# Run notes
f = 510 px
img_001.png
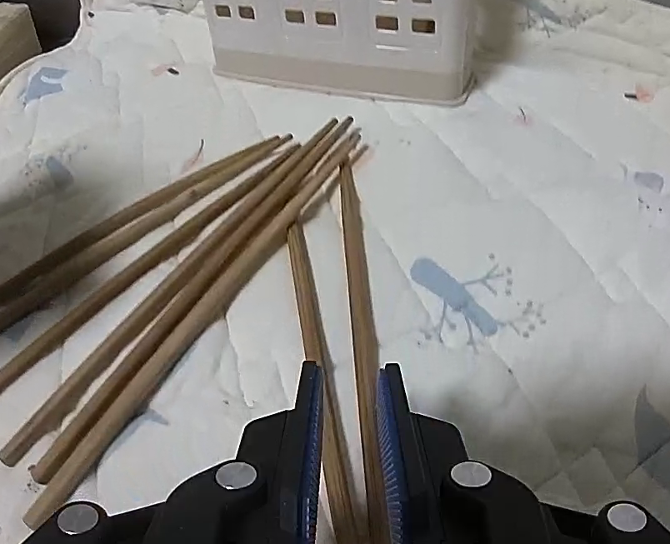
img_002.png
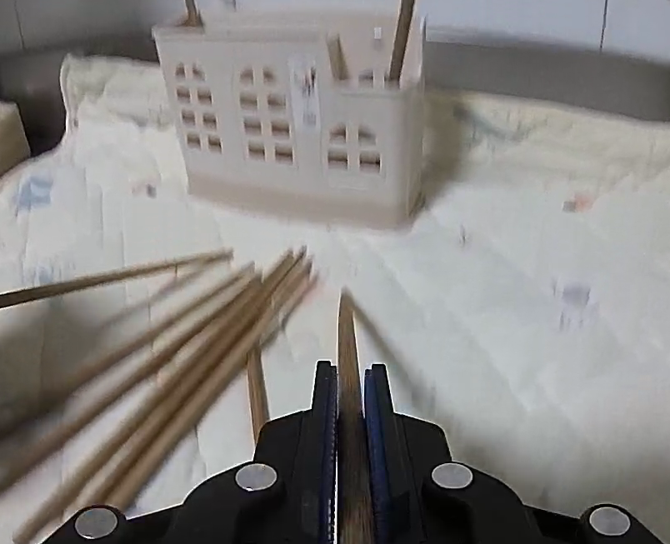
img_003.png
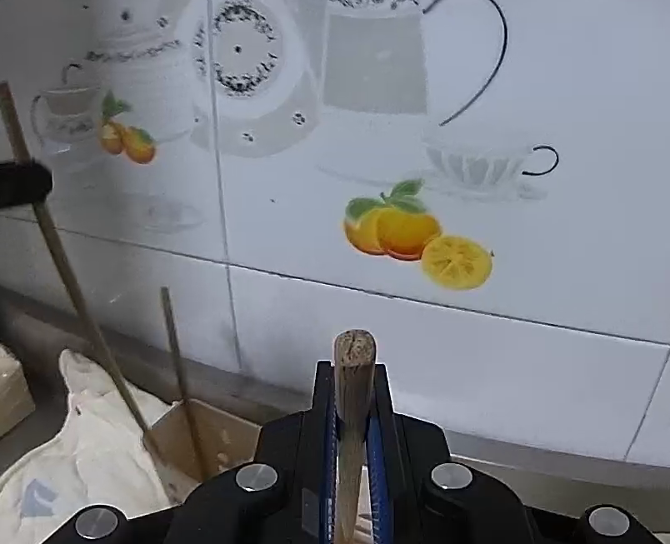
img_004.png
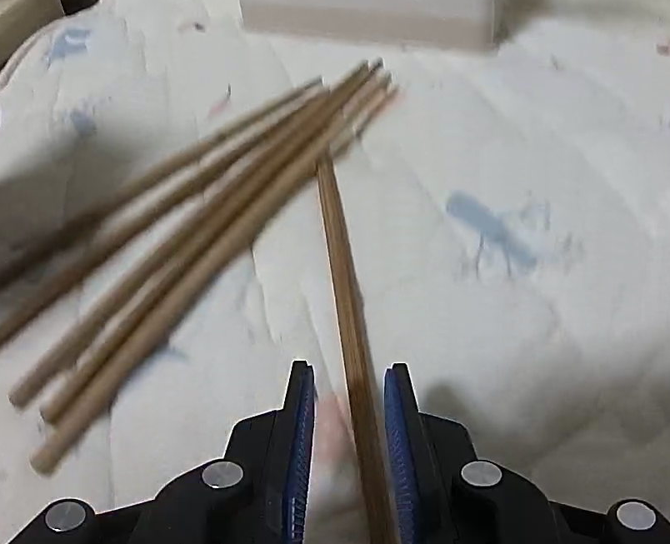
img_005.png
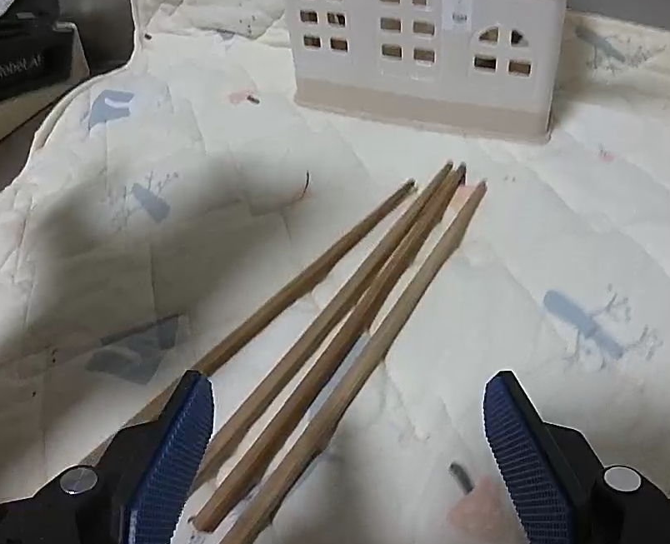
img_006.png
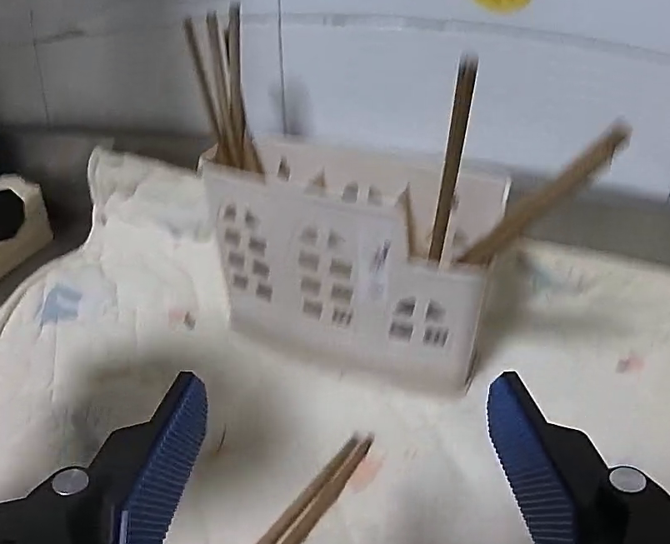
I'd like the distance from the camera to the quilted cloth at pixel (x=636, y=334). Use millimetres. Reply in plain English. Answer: Relative to the camera, the quilted cloth at pixel (x=636, y=334) sits at a depth of 357mm.
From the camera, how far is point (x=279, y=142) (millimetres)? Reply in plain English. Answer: Seen from the camera, point (x=279, y=142) lies at a depth of 356mm.
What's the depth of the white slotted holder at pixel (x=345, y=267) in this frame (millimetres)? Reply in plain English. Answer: Looking through the camera, the white slotted holder at pixel (x=345, y=267) is about 308mm away.
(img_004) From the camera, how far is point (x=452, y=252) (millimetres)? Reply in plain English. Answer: From where the picture was taken, point (x=452, y=252) is about 187mm away.
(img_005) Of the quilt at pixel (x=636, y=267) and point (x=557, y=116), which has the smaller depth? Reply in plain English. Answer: Of the quilt at pixel (x=636, y=267) and point (x=557, y=116), the camera is closer to the quilt at pixel (x=636, y=267).
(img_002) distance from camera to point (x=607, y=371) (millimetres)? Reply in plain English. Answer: Point (x=607, y=371) is at a depth of 248mm.
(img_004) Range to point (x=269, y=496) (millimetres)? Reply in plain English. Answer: Point (x=269, y=496) has a depth from the camera of 77mm.
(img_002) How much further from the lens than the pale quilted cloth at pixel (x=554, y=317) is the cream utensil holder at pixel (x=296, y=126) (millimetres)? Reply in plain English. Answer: The cream utensil holder at pixel (x=296, y=126) sits deeper in the scene than the pale quilted cloth at pixel (x=554, y=317), by 47mm.
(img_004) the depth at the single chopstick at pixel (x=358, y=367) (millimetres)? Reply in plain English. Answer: In camera coordinates, the single chopstick at pixel (x=358, y=367) has a depth of 159mm.
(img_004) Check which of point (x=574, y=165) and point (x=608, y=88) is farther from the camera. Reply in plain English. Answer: Between point (x=574, y=165) and point (x=608, y=88), the one lying at greater depth is point (x=608, y=88).
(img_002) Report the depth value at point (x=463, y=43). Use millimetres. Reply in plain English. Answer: The distance from the camera to point (x=463, y=43) is 369mm.
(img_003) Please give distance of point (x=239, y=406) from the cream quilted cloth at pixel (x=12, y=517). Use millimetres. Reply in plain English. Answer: The cream quilted cloth at pixel (x=12, y=517) lies at a distance from point (x=239, y=406) of about 267mm.
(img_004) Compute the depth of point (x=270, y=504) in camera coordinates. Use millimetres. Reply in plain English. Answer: Point (x=270, y=504) lies at roughly 76mm from the camera.
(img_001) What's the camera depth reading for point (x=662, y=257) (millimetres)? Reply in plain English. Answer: Relative to the camera, point (x=662, y=257) sits at a depth of 208mm.
